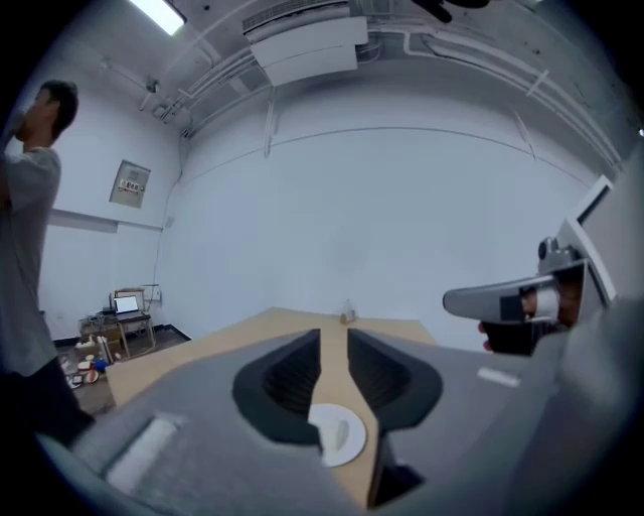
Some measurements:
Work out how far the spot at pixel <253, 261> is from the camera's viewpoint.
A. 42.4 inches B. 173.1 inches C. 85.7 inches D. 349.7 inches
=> A.
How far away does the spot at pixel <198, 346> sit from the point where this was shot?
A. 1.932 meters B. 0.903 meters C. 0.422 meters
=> C.
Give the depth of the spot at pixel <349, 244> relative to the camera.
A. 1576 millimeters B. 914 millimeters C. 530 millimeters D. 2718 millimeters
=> B.
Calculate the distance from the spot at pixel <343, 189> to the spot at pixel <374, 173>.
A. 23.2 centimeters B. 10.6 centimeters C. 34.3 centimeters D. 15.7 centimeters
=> A.
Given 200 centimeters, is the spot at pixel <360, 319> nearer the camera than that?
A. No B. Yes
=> B.
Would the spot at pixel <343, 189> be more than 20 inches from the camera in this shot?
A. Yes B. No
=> A.
